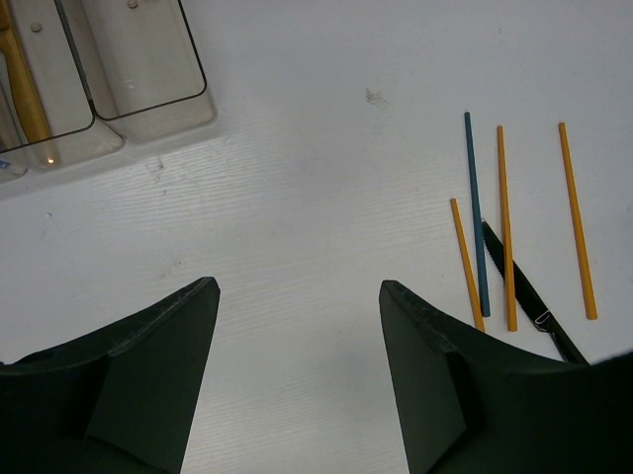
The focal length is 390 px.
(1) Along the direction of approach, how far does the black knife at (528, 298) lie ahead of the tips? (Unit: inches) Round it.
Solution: 4 inches
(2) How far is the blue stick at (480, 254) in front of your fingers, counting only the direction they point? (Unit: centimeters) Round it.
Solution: 13 centimeters
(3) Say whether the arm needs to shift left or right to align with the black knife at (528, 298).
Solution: right
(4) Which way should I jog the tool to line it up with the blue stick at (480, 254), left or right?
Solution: right
